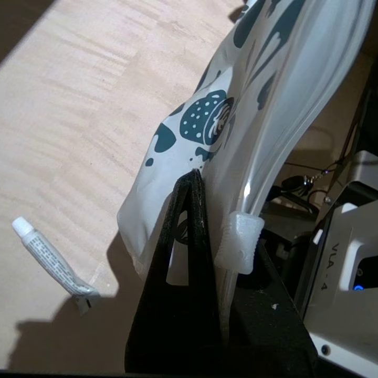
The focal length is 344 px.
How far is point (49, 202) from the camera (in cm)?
23.2
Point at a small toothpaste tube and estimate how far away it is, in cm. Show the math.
Position in the image: (54, 262)
Edges: (16, 218), (89, 301)
Size in the image = √((89 - 16)² + (301 - 218)²) = 111 px
True size ≈ 7.0 cm
Depth = focal length × true size / size in the image = 344 × 7.0 / 111 = 21.7 cm
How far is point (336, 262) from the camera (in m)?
0.404
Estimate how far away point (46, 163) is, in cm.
23.9
